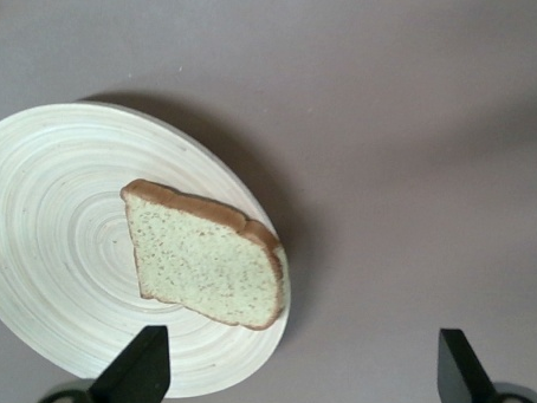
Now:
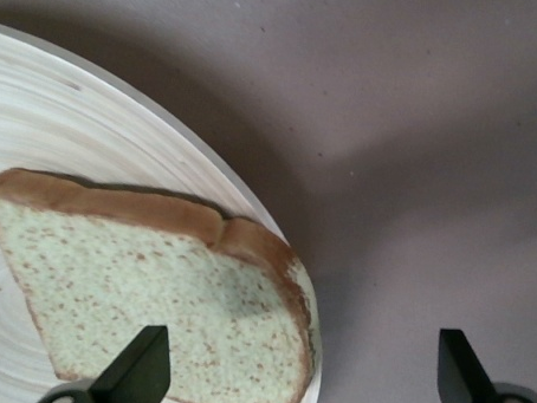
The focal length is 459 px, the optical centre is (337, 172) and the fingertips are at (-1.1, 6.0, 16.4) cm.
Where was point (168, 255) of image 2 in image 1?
[216, 235]
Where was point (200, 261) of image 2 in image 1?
[232, 239]
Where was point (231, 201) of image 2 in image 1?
[250, 211]
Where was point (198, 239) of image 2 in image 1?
[232, 228]
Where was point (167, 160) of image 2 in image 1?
[221, 187]
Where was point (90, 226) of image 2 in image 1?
[179, 215]
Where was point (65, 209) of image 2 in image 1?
[168, 205]
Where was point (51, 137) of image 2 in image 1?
[164, 167]
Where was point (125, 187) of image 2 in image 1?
[197, 197]
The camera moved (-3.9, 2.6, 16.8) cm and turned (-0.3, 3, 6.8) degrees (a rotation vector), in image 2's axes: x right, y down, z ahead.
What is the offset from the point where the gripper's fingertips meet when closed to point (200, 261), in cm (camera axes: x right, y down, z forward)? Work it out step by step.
In image 1: (232, 239)
Lens distortion: small
With the camera's turn undone = (232, 239) rotated by (0.3, -3, -6.8) degrees = (215, 251)
Shift in x = 215 - 200 = 15 px
Pixels from centre = 215 - 337 = -122 px
Depth = (focal length * move right - pixels from centre * move ahead) / shift = (459 * (-3.9) - (-122) * 16.8) / 15 = (-1790.1 - (-2049.6)) / 15 = 259.5 / 15 = 17.3 cm
Right of the camera = (x - centre x) * depth / focal length = (200 - 337) * 17.3 / 459 = -5.2 cm
Down from the camera = (y - centre y) * depth / focal length = (261 - 172) * 17.3 / 459 = 3.4 cm
Offset = (right, down, depth) - fingertips = (-5.2, 3.4, 17.3) - (-1.1, 6.0, 16.4) = (-4.1, -2.6, 0.9) cm
Would closing now pinch that exact spot? no
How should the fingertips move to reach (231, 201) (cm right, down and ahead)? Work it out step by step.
In image 1: (250, 211)
Lens distortion: small
With the camera's turn undone = (250, 211) rotated by (0.3, -3, -6.8) degrees = (230, 221)
Shift in y = 221 - 201 = 20 px
Pixels from centre = 221 - 172 = 49 px
Depth = (focal length * move down - pixels from centre * move ahead) / shift = (459 * 2.6 - 49 * 16.8) / 20 = (1193.4 - 823.2) / 20 = 370.2 / 20 = 18.5 cm
Right of the camera = (x - centre x) * depth / focal length = (231 - 337) * 18.5 / 459 = -4.3 cm
Down from the camera = (y - centre y) * depth / focal length = (201 - 172) * 18.5 / 459 = 1.2 cm
Offset = (right, down, depth) - fingertips = (-4.3, 1.2, 18.5) - (-1.1, 6.0, 16.4) = (-3.2, -4.8, 2.1) cm
Would closing now pinch that exact spot? no
